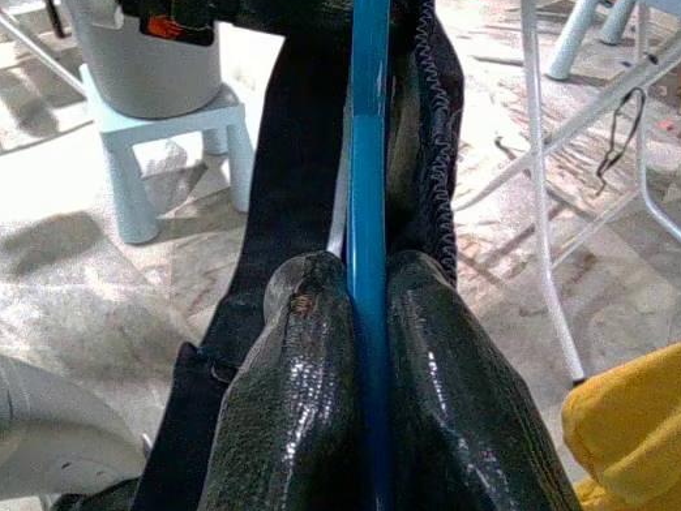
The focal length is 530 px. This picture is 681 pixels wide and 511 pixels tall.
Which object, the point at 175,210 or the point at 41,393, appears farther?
the point at 175,210

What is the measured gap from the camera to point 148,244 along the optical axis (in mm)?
1171

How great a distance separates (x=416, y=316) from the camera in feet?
0.231

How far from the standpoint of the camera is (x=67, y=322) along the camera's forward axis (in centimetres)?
104.1

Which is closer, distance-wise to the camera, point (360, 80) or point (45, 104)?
point (360, 80)

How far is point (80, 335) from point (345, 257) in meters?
1.065

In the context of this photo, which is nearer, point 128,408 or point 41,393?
point 41,393

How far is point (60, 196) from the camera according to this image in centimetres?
127.0

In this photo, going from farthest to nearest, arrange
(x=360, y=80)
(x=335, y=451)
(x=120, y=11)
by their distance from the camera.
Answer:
1. (x=120, y=11)
2. (x=360, y=80)
3. (x=335, y=451)

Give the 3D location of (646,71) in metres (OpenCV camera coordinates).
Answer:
(0.455, -0.275, 0.776)

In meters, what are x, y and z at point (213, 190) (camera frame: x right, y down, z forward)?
(-0.307, -0.156, 1.288)

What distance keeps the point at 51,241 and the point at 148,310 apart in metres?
0.308

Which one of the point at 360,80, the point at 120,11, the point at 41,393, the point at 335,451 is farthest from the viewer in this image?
the point at 41,393

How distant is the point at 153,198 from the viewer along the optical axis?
126.6cm

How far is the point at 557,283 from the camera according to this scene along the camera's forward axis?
113.8 cm

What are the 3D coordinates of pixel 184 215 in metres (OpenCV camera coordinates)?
(-0.360, -0.092, 1.233)

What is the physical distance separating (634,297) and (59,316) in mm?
1186

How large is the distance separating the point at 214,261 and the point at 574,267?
0.794m

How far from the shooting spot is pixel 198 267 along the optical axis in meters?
1.133

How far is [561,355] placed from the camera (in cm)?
101.8

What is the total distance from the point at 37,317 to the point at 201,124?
497 mm

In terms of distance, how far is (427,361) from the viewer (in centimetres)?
6.4
